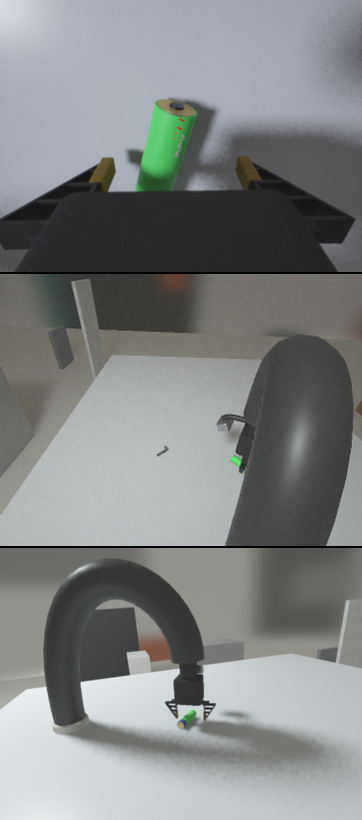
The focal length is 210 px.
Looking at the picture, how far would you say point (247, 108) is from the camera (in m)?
0.11

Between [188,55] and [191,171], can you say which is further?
[191,171]

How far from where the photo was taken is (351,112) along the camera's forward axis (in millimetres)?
114

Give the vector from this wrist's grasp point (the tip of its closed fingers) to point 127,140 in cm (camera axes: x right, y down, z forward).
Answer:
(-2.8, -1.3, 0.6)

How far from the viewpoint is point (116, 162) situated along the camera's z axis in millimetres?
128

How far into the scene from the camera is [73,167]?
129 millimetres

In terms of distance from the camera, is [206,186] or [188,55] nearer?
[188,55]

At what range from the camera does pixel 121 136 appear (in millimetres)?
120

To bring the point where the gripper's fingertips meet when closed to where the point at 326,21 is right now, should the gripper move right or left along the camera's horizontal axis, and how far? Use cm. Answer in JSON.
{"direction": "right", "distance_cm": 6.8}

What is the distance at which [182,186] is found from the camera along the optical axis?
13.7cm

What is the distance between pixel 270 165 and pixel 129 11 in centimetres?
11.3

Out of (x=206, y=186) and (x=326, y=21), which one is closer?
(x=326, y=21)

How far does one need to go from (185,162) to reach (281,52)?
7.7 cm

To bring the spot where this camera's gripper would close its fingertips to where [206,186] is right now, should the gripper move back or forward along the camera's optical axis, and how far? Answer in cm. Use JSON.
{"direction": "forward", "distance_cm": 2.2}

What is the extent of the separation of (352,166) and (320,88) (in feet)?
0.20

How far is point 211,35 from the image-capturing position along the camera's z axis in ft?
0.32

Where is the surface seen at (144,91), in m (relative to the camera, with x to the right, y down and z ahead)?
(-0.019, -0.023, 0.108)

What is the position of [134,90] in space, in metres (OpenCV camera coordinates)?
(-0.024, -0.023, 0.108)

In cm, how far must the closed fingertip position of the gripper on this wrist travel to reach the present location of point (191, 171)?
2.0

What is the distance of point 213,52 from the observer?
10.0 centimetres

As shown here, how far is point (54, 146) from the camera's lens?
0.12 m

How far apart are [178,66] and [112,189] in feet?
0.29

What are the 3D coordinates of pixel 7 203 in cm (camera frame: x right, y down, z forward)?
(-11.8, 4.5, 14.2)

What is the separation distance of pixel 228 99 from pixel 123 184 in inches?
3.33

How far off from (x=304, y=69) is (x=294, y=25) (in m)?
0.02
